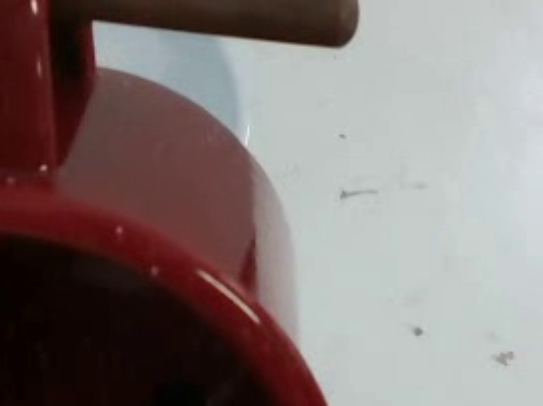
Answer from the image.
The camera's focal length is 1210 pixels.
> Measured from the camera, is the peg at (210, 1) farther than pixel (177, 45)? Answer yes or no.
no
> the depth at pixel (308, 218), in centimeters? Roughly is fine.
57
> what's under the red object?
a white surface
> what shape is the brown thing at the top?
a rod with a rounded end
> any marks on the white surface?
Yes, it has a few small dark specks and scuffs.
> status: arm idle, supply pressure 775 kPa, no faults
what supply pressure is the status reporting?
The supply pressure is 775 kPa.
